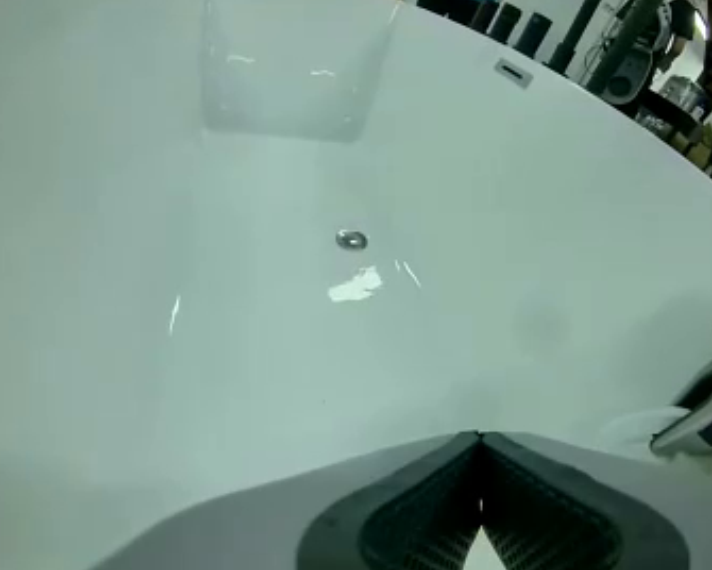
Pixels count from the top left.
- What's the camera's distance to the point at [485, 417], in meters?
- about 0.451 meters
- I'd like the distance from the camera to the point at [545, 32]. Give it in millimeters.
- about 420 millimeters
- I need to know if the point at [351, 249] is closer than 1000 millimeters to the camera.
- yep
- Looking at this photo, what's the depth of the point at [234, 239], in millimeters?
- about 626 millimeters
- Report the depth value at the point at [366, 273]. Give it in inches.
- about 24.8 inches
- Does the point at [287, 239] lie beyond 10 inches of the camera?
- yep
